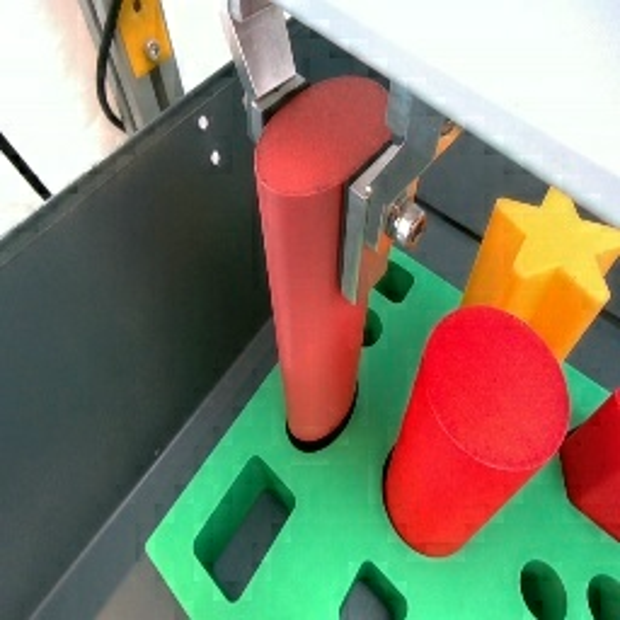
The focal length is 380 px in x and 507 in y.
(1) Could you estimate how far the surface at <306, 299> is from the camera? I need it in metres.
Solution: 0.144 m
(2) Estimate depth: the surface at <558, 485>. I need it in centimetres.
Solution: 21.1 cm
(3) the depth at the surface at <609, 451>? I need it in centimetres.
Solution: 18.2 cm
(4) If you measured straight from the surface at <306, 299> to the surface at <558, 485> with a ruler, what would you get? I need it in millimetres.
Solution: 176 mm
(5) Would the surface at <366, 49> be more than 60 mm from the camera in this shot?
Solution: yes
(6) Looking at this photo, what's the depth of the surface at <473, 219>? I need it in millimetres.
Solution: 363 mm
